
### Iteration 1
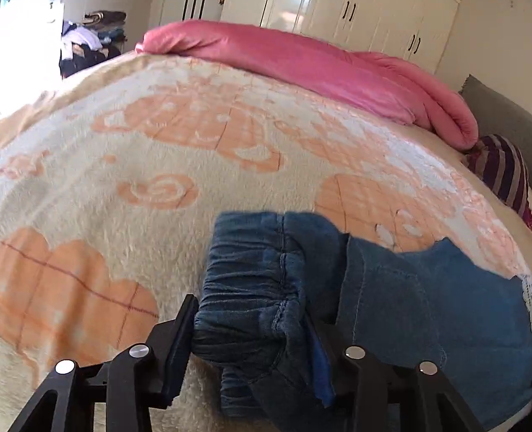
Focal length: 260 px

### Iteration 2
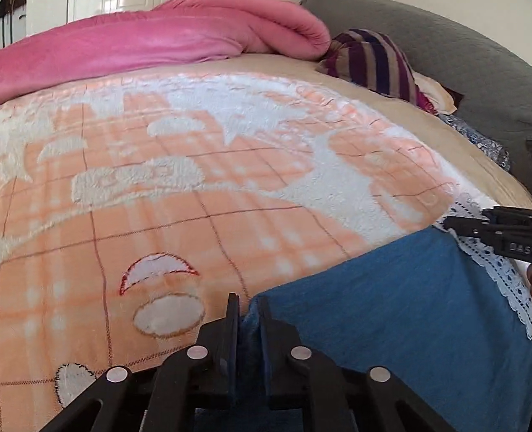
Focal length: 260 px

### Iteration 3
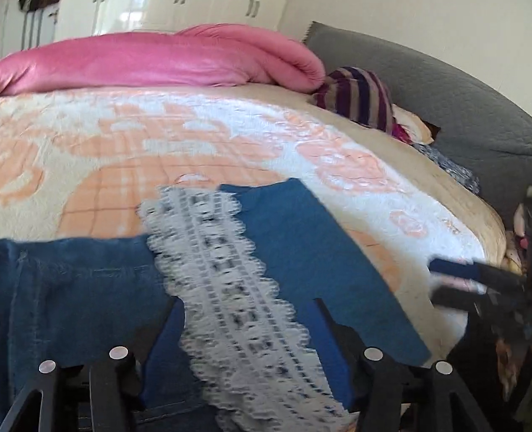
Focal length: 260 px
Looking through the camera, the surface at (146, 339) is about 74 millimeters away.
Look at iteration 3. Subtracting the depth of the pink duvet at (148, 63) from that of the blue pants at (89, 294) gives -523 millimeters.
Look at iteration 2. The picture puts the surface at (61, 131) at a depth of 223 millimeters.
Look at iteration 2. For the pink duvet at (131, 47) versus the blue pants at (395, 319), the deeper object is the pink duvet.
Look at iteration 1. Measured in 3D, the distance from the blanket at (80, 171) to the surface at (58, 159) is 43 millimeters.
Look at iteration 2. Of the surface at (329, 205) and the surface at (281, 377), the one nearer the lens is the surface at (281, 377).
